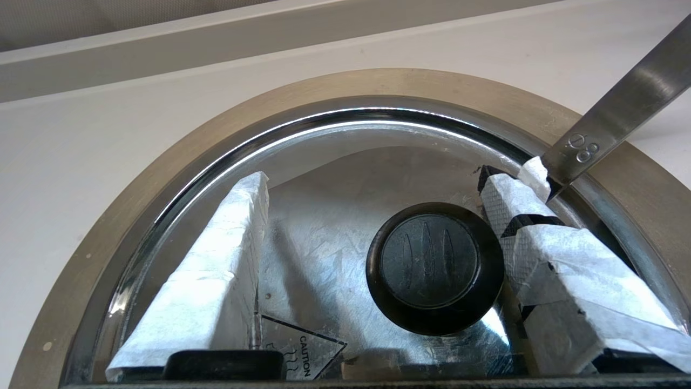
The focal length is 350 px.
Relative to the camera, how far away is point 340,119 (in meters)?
0.196

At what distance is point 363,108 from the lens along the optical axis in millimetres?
193

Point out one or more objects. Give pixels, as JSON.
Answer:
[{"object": "broad slanted ladle handle", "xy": [621, 115]}]

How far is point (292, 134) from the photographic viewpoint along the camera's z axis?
19.4cm
